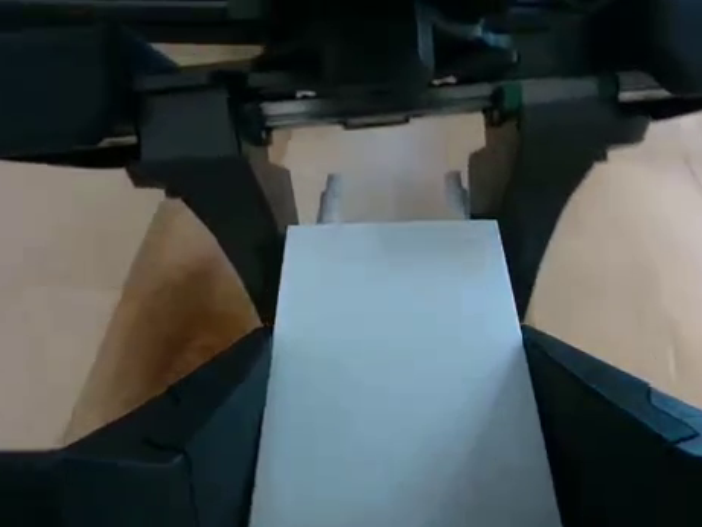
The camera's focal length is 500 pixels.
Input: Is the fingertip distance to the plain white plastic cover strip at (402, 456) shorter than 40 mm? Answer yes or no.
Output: yes
